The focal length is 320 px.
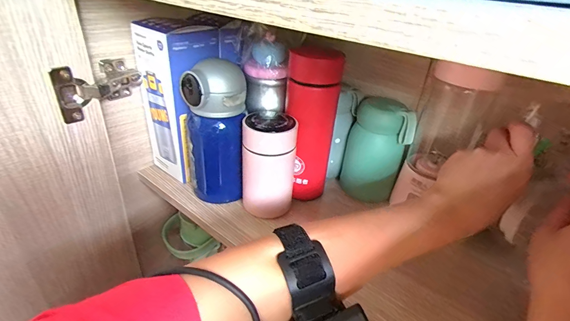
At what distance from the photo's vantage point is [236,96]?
358mm

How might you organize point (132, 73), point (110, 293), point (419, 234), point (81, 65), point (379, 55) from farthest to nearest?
point (379, 55), point (132, 73), point (81, 65), point (419, 234), point (110, 293)

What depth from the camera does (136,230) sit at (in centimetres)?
51.8

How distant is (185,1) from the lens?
0.606ft

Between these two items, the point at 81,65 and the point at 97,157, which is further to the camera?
the point at 97,157

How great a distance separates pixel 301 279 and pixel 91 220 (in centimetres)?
33.3

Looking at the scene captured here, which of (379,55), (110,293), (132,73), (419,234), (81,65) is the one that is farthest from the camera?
(379,55)

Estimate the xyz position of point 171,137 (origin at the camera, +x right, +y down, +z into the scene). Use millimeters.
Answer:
(-153, -31, 425)

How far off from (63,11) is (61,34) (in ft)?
0.071

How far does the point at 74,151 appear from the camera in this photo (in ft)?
1.230

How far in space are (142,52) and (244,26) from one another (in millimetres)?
131

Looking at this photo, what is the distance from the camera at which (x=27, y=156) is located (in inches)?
13.34

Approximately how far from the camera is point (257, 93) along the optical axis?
0.404m

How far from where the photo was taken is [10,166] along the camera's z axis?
331 mm

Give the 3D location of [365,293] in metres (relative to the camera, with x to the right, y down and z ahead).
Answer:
(0.080, 0.132, 0.313)

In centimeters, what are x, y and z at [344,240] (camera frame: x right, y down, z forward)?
(4.8, 6.4, 25.2)

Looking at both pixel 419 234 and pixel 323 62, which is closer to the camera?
pixel 419 234

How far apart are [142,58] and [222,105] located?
134 mm

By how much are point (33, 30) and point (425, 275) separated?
475 millimetres

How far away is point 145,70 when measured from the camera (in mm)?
394

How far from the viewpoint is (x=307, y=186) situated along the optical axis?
0.425 meters

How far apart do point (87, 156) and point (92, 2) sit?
6.94 inches

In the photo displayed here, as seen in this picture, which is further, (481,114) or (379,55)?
(379,55)
